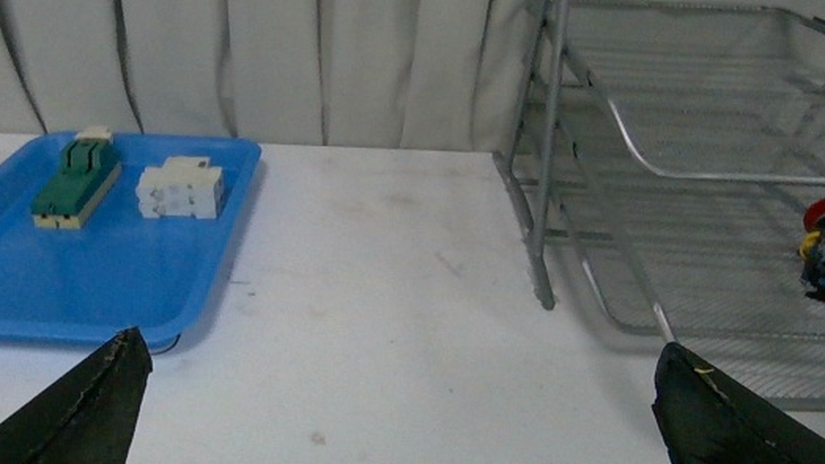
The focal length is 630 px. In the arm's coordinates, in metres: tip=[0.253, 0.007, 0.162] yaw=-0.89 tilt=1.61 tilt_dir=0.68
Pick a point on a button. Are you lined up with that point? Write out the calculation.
Button: pixel (821, 241)
Going straight down, the gripper lands: below the image
Gap right in the image ~ 0.287 m
Gap up in the image ~ 0.238 m
Image right, in the arm's axes = (cos(yaw), sin(yaw)) = (cos(-0.89), sin(-0.89)) = (0.629, -0.777)
Image up, in the arm's axes = (-sin(yaw), cos(yaw)) = (0.777, 0.629)
Move = gap right * image right + gap up * image up = 0.287 * (0.629, -0.777) + 0.238 * (0.777, 0.629) = (0.365, -0.073) m
Goal = tip + move = (0.253, 0.007) + (0.365, -0.073) = (0.618, -0.066) m
Length of the move = sqrt(0.365**2 + (-0.073)**2) = 0.372 m
Lined up (within 0.02 m)? 0.372 >= 0.02, so no
